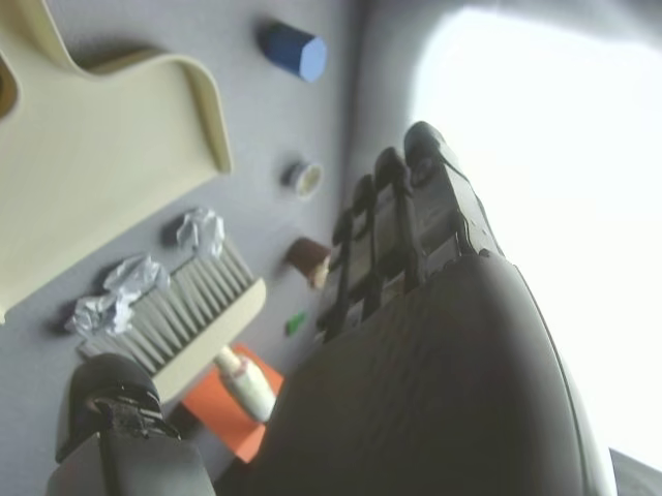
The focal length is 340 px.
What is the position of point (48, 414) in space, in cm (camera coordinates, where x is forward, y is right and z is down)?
(26.6, -24.5, 12.1)

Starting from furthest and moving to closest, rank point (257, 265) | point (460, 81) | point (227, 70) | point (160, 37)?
point (257, 265) > point (460, 81) > point (227, 70) > point (160, 37)

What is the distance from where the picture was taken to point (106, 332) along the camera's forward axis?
248mm

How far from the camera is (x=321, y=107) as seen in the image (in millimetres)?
358

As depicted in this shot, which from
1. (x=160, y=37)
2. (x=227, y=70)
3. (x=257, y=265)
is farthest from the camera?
(x=257, y=265)

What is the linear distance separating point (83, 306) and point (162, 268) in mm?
60

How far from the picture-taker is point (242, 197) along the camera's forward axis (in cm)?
33.5

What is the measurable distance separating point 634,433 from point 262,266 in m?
0.68

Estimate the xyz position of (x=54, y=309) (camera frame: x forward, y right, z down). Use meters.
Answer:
(0.228, -0.204, 0.031)

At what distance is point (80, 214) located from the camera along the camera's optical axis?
0.21 m

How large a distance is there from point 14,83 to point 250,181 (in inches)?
7.76

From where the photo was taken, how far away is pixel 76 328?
0.24m

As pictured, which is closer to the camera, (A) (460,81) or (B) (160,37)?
(B) (160,37)

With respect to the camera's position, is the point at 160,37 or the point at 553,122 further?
the point at 553,122

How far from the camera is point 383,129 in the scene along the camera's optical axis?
16.48 inches

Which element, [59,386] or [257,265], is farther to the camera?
[257,265]

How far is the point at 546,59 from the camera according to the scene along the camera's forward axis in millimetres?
271

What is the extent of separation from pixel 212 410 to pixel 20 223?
301 millimetres

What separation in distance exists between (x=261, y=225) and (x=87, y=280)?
0.18 m

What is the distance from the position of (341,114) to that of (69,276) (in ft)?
1.00

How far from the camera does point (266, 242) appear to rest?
1.346 feet

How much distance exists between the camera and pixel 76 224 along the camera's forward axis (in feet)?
0.69

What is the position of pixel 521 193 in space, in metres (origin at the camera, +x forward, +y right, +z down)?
(0.380, 0.187, -0.078)
